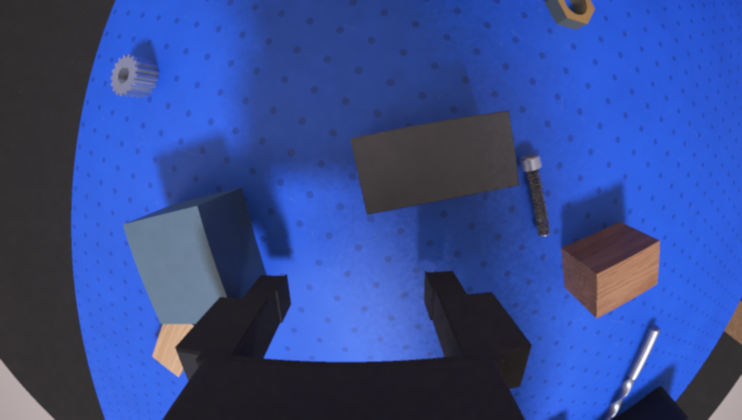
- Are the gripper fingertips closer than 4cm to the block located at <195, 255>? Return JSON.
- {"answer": false}
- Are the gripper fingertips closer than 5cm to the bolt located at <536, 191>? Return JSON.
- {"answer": false}
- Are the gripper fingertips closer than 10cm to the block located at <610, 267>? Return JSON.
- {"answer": false}
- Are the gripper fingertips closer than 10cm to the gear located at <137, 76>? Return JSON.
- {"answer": false}
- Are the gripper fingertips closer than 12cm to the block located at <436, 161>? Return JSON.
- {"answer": true}
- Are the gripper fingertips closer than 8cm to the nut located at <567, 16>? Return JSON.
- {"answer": false}
